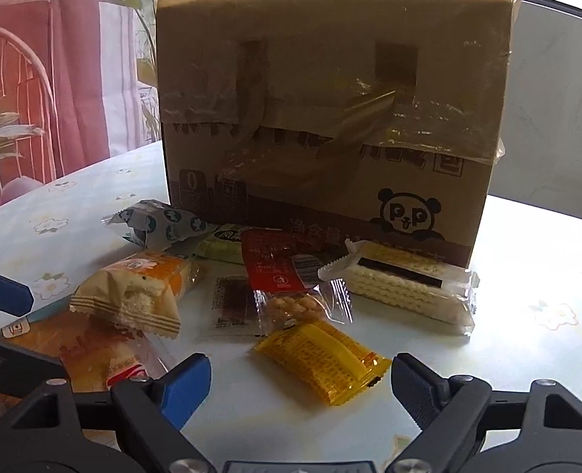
### Can you tell how much farther the camera is from the spot at (82, 130) than from the spot at (421, 0)?
0.409 meters.

### what is distance of the spot at (367, 181) to the camera
0.273 meters.

### how much farther is the spot at (447, 164) compared to the spot at (94, 296)
0.073 meters.

### depth check: the spot at (236, 359) vs the spot at (46, 84), which is farther
The spot at (46, 84).

### Give the 3D distance separating the spot at (447, 164) and the spot at (46, 84).
0.609 meters.

### How far does the spot at (94, 296) sit from the spot at (236, 359)?
0.088 meters.

